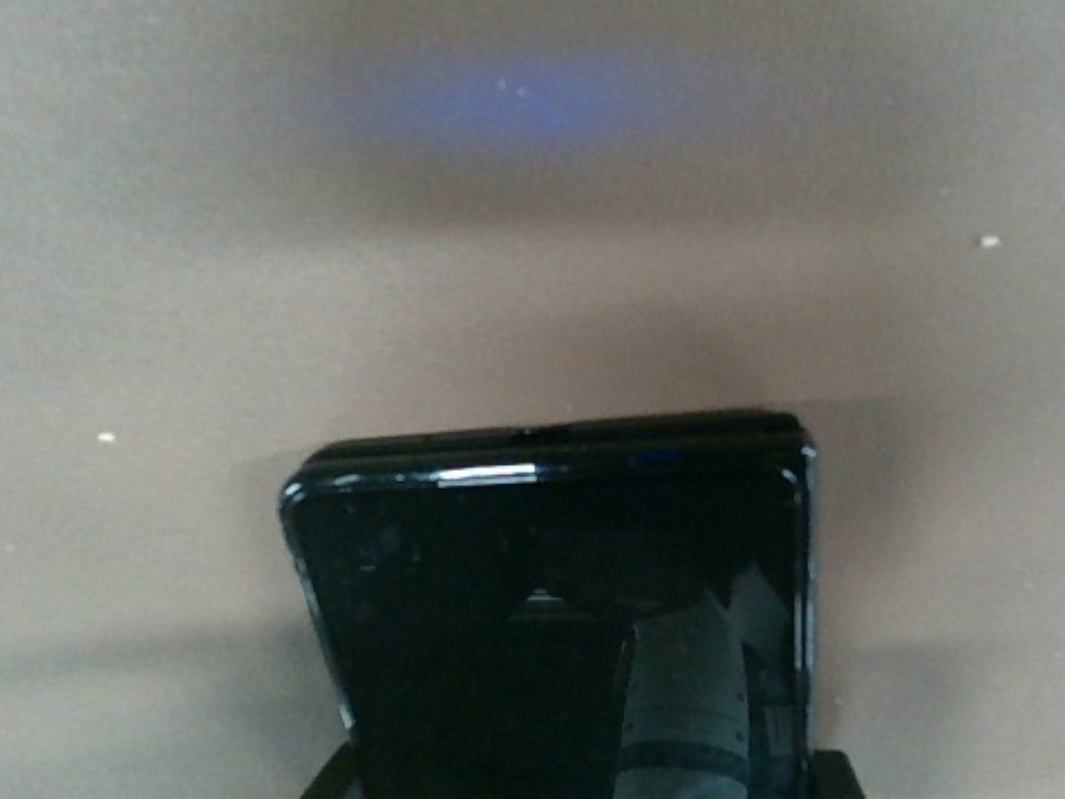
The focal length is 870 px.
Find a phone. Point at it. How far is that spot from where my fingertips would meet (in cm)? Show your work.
Where the fingertips would meet: pixel (601, 782), depth ≈ 16.4 cm
Phone: pixel (560, 614), depth ≈ 12.2 cm
Forward = object depth − fingertip depth = 12.2 − 16.4 = -4.2 cm
Right of the fingertips ≈ -0.3 cm
Down from the fingertips ≈ -3.9 cm
Straight-line distance = √(forward² + right² + down²) = √((-4.2)² + (-0.3)² + (-3.9)²) = 5.7 cm
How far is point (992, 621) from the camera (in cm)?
13.7
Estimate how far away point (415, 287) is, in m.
0.11
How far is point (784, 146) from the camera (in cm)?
10.2
